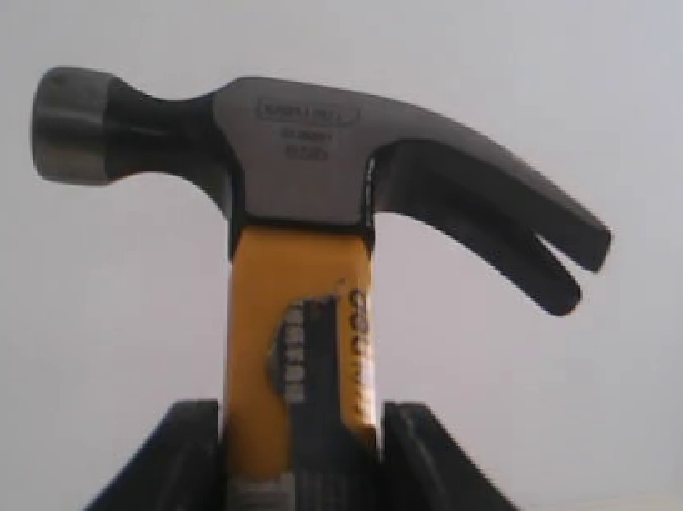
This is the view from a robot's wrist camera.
Question: Would you say the point at (x=280, y=165) or the point at (x=667, y=461) is farther from the camera?
Answer: the point at (x=667, y=461)

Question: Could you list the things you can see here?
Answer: I can see a claw hammer with a yellow and black handle, dark gripper fingers and a plain pale background.

Question: What is the depth value of the point at (x=395, y=431)?
Answer: 10.5 cm

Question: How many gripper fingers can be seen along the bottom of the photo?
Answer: Two dark gripper fingers can be seen.

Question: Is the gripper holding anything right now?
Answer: Yes, it is holding a claw hammer by its yellow and black handle.

Question: distance camera the point at (x=360, y=17)
Answer: 51.1 cm

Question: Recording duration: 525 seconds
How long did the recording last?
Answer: 525 seconds

